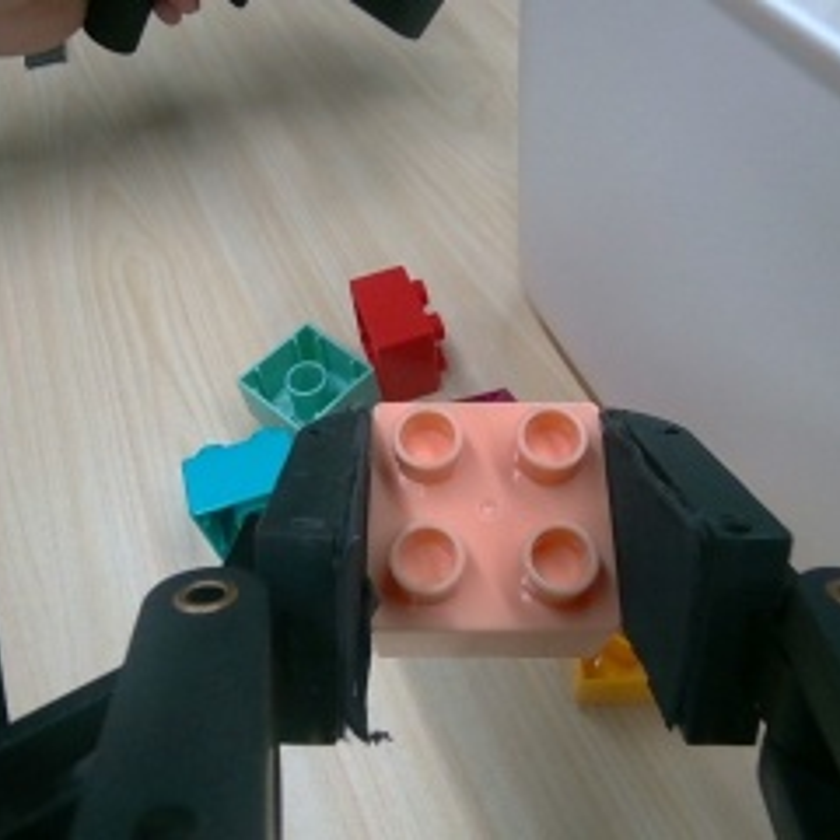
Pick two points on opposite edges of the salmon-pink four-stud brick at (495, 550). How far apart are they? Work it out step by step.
Real span ≈ 3.5 cm
Opposite edges: (495, 404), (495, 656)
Apparent span = 656 − 404 = 252 px
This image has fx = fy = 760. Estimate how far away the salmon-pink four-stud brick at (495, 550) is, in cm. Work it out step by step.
Distance = focal length × real span ÷ apparent span = 760 × 3.5 ÷ 252 = 10.6 cm
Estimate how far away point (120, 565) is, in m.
0.23
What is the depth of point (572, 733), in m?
0.19
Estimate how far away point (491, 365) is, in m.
0.26
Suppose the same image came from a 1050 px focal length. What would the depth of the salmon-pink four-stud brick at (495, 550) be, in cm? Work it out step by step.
Distance = focal length × real span ÷ apparent span = 1050 × 3.5 ÷ 252 = 14.6 cm
